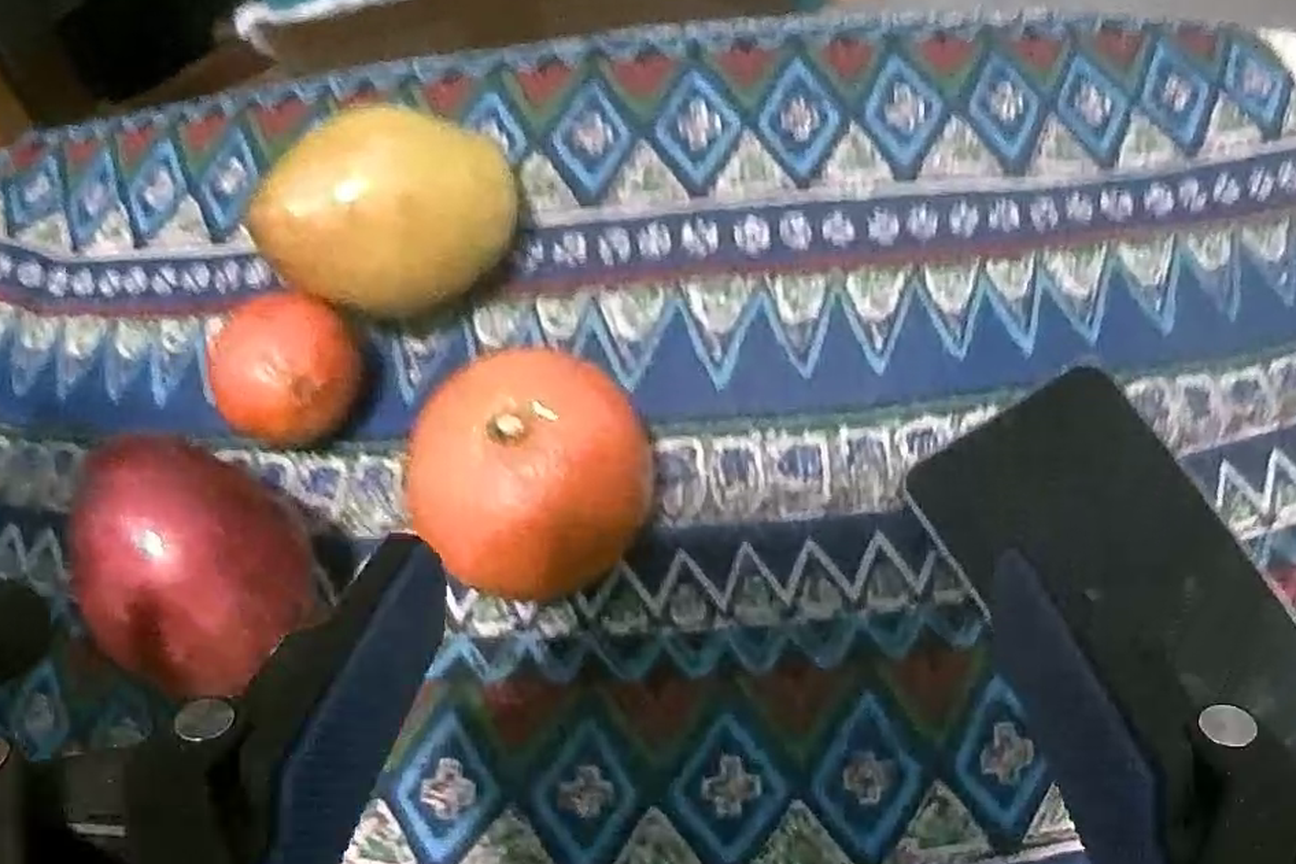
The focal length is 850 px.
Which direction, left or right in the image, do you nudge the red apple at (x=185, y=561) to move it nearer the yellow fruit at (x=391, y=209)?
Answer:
right
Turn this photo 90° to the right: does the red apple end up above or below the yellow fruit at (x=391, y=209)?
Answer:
above
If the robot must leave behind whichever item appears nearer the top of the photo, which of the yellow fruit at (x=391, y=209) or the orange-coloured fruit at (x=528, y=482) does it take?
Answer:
the orange-coloured fruit
